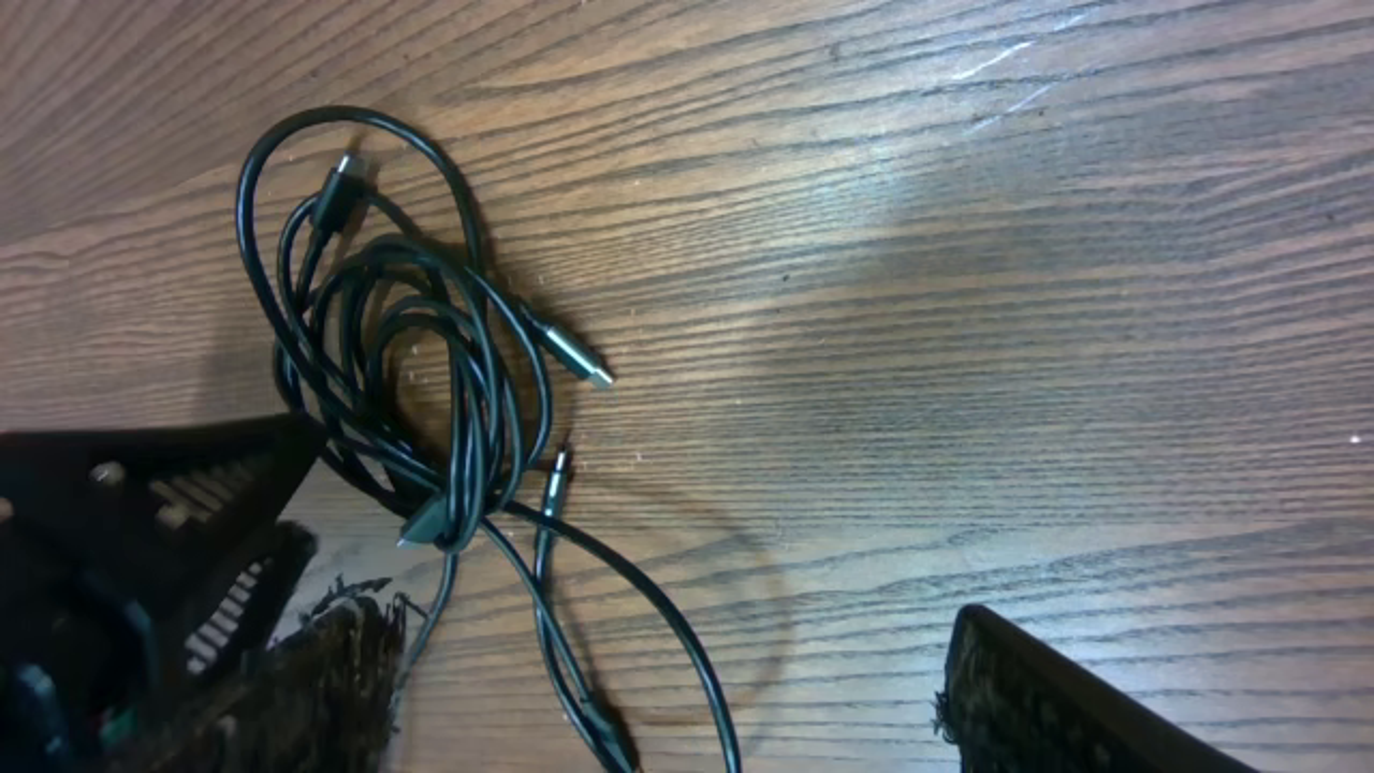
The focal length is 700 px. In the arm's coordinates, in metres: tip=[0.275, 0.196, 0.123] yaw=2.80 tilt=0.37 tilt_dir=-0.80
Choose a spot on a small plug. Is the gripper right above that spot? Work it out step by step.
Small plug: pixel (346, 183)
Where the gripper would land: (824, 390)
Error right in the picture ≈ -0.173 m
Error up in the picture ≈ 0.062 m
Picture right, in the arm's axes = (cos(yaw), sin(yaw)) = (cos(2.80), sin(2.80)) = (-0.942, 0.335)
Picture up, in the arm's axes = (-sin(yaw), cos(yaw)) = (-0.335, -0.942)
Move = error right × picture right + error up × picture up = -0.173 × (-0.942, 0.335) + 0.062 × (-0.335, -0.942) = (0.142, -0.116) m
New position = tip + move = (0.275, 0.196) + (0.142, -0.116) = (0.417, 0.080) m
Distance to move = √(0.142² + (-0.116)²) = 0.183 m
Lined up (within 0.02 m)? 0.183 ≥ 0.02, so no
